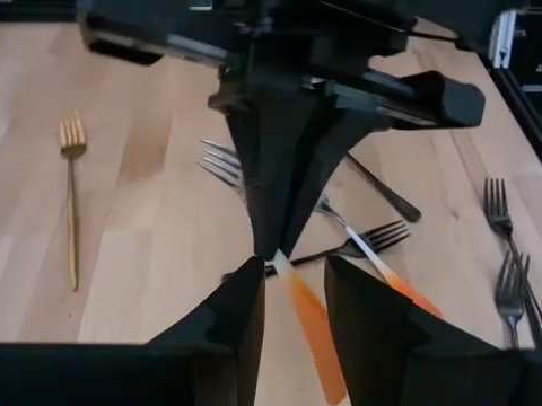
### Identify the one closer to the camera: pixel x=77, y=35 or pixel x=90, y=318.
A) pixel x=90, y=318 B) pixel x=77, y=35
A

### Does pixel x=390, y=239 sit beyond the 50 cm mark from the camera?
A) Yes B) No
B

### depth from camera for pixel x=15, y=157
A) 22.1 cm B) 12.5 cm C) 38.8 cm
C

